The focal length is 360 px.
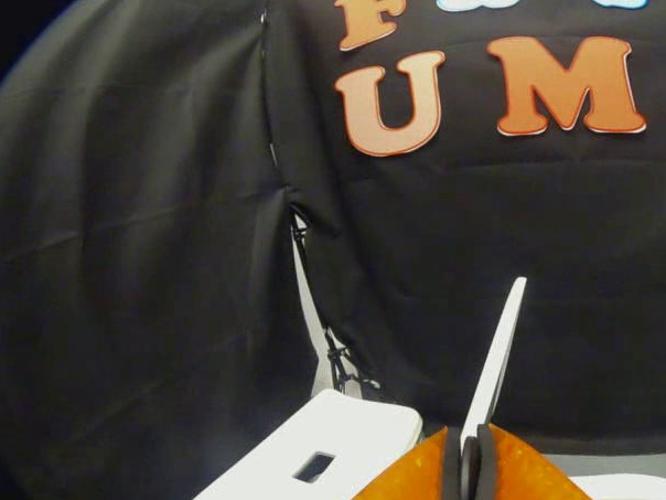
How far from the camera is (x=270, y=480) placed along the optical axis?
0.36 m

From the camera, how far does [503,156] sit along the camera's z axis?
0.83 meters

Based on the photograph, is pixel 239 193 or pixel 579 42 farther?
pixel 239 193

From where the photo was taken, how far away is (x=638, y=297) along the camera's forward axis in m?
0.67

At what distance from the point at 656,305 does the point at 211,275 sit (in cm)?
121.3

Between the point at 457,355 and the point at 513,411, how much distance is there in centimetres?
29.5

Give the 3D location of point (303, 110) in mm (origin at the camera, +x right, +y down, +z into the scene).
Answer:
(-139, -547, 1187)

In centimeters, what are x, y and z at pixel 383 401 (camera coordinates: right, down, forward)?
(17.0, 70.2, 135.4)

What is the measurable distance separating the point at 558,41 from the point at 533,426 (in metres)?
1.38

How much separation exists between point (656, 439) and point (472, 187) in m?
1.16

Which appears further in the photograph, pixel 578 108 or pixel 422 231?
pixel 422 231

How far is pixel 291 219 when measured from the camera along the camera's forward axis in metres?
1.31

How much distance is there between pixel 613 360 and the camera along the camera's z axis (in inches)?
29.09

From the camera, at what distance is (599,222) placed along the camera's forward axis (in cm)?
71.1

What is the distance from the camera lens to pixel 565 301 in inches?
31.44

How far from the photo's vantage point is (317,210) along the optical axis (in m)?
1.24
